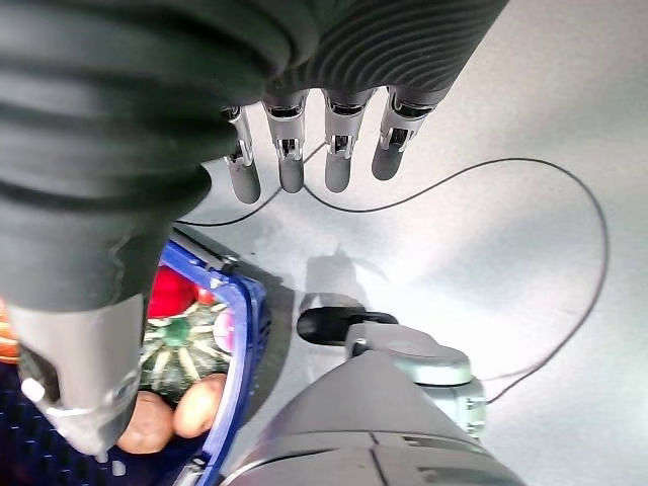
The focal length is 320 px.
Query: Is pixel (371, 371) nearer the camera than pixel (551, 47), or is it the reverse?
Result: pixel (371, 371)
Query: Roughly how far is pixel (388, 363) from pixel (123, 186) in the actual scene? (Unit: centimetres)
Result: 21.5
Query: Can you tell if pixel (123, 186) is more than 5.6 centimetres away from the camera?
Result: No
Query: How far away does pixel (578, 346) sit from the point where this was shot? (Unit: centimetres)
Result: 54.1
Query: whats closer to the camera pixel (388, 363) or pixel (317, 227)
Result: pixel (388, 363)
Query: How far does pixel (304, 345) lie from the point of view of this shot? (Unit: centimetres)
Result: 59.7
Query: Using depth, how far is pixel (578, 346) from pixel (317, 227)? (Unit: centimetres)
Result: 49.9
